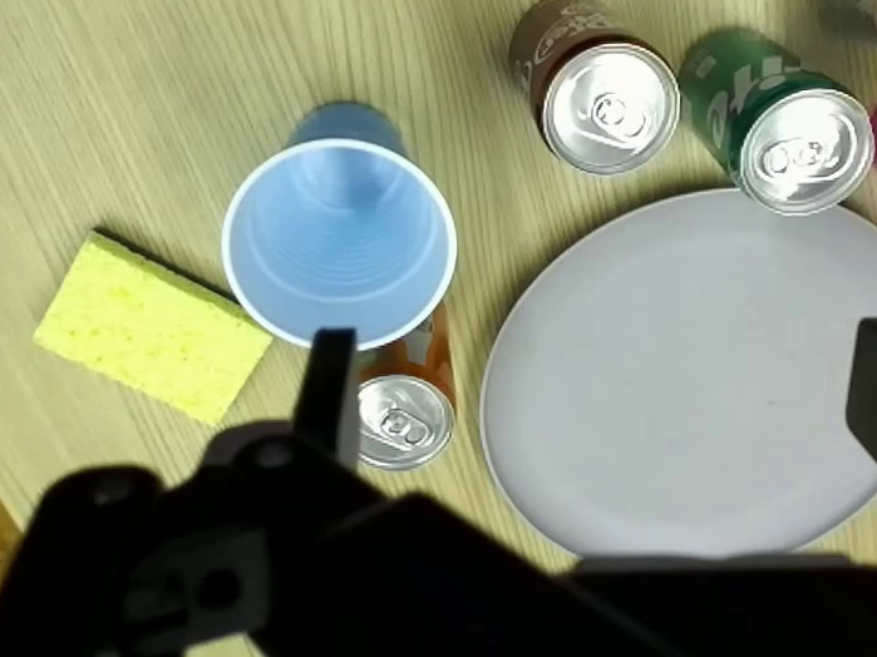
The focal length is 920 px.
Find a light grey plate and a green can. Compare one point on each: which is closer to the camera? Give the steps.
Light grey plate: at (673, 450), depth ~ 55.3 cm
Green can: at (779, 120), depth ~ 36.2 cm
Depths: 36.2 < 55.3
Closer: green can
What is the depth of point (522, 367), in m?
0.52
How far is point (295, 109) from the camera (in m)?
0.46
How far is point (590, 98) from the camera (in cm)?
34.9
